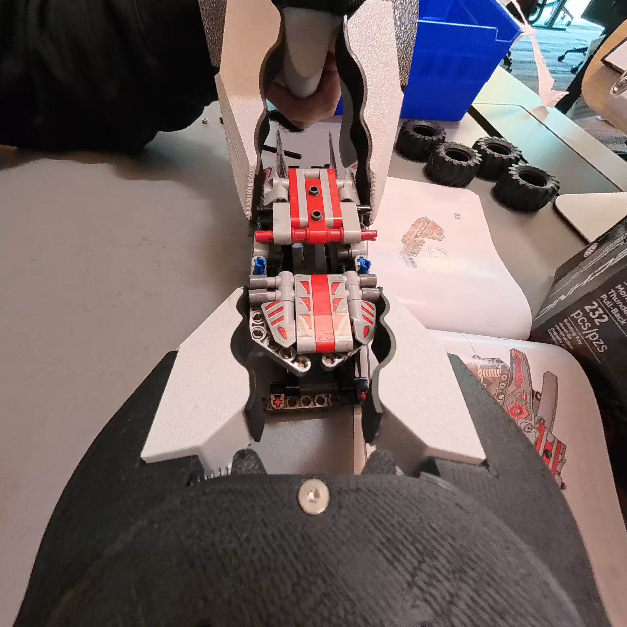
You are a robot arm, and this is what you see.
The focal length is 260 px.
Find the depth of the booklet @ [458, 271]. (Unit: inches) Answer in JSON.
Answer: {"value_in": 9.0}
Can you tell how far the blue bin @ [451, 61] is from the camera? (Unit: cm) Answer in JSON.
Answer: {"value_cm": 32.3}
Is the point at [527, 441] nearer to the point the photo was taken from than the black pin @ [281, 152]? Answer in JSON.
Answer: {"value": true}
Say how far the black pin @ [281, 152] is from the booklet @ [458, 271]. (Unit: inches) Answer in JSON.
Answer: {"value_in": 6.7}
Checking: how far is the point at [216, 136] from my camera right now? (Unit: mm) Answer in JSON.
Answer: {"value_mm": 319}
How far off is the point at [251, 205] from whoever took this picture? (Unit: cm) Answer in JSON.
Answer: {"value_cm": 13.2}
